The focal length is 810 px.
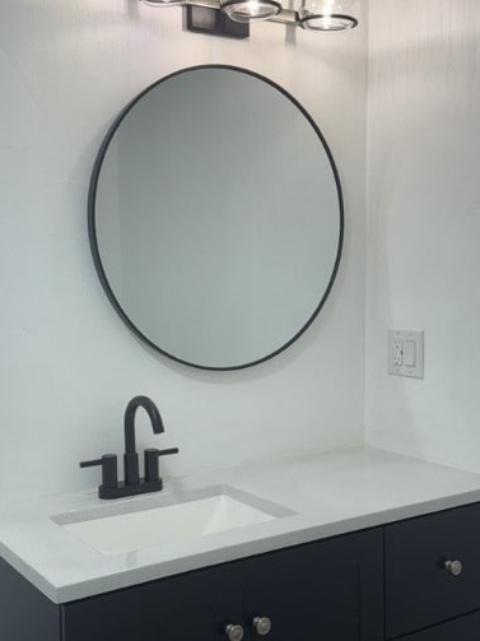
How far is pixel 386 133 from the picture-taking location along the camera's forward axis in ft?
7.19

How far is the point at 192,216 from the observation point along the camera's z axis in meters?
1.95

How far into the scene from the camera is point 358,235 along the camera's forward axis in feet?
7.36

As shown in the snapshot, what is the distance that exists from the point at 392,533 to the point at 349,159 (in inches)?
40.4

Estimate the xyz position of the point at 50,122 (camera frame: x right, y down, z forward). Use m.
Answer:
(-0.42, -0.43, 1.77)

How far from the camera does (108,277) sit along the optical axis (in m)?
1.83

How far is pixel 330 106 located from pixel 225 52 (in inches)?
13.4

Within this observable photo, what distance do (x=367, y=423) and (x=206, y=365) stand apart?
0.56 meters

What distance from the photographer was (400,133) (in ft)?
7.05

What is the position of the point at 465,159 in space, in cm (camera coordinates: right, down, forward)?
(55, -39, 199)

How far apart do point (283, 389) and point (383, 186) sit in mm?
613

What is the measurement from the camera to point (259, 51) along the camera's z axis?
2042mm

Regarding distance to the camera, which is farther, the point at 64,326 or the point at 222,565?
the point at 64,326

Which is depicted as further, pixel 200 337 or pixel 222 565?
pixel 200 337

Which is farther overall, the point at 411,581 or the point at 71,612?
the point at 411,581

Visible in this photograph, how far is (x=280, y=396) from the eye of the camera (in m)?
2.13

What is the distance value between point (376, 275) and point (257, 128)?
0.52m

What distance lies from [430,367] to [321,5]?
0.94m

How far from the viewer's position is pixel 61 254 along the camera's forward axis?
1.79 meters

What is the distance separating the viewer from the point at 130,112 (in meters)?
1.84

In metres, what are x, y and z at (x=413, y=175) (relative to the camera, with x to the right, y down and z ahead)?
(0.45, -0.38, 2.12)

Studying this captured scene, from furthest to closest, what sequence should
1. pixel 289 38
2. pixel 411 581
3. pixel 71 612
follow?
pixel 289 38 → pixel 411 581 → pixel 71 612

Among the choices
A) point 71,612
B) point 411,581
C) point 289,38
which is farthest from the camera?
point 289,38
